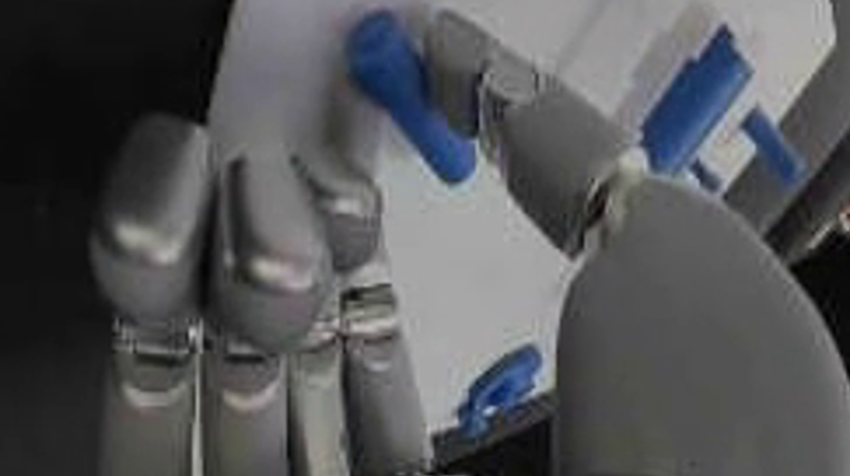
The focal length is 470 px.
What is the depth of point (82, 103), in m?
0.092
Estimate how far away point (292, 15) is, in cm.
10.1
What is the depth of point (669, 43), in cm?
17.1
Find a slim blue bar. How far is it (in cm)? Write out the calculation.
Pixel: (379, 54)
Opposite edges: (358, 21), (458, 181)
Apparent span = √((458 - 358)² + (181 - 21)²) = 189 px
Actual span ≈ 4.7 cm
Distance from the camera = focal length × actual span / apparent span = 470 × 4.7 / 189 = 11.7 cm
